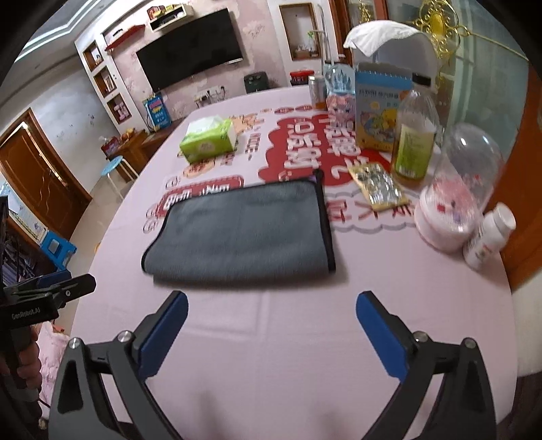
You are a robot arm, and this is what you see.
Estimate the camera's range to the spot at (x=287, y=104).
63.0 cm
Estimate the camera's range to the spot at (x=216, y=287).
28.4 cm
Estimate the camera's range to the spot at (x=390, y=80).
25.2 cm
Estimate the camera's range to the spot at (x=223, y=110).
73.5 cm
Estimate the camera's range to the spot at (x=145, y=129).
207.2 cm
Estimate the camera's range to the spot at (x=396, y=270).
24.0 cm
